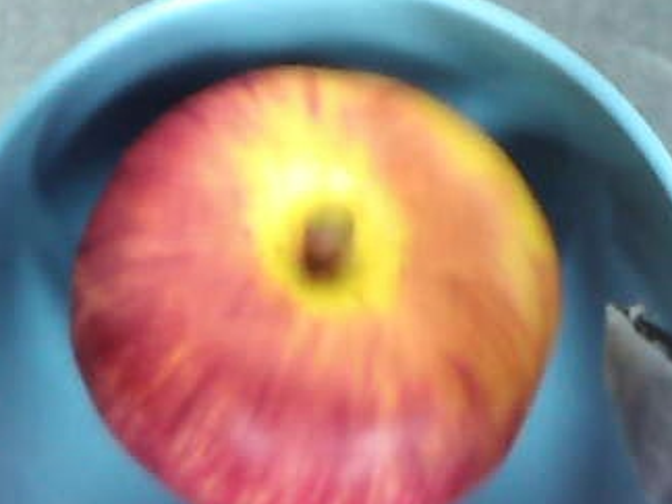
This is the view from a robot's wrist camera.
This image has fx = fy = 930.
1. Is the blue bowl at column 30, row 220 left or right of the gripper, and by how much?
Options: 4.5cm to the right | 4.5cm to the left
4.5cm to the left
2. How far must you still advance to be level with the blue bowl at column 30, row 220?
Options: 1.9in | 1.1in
1.1in
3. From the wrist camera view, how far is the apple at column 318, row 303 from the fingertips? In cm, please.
0.7cm
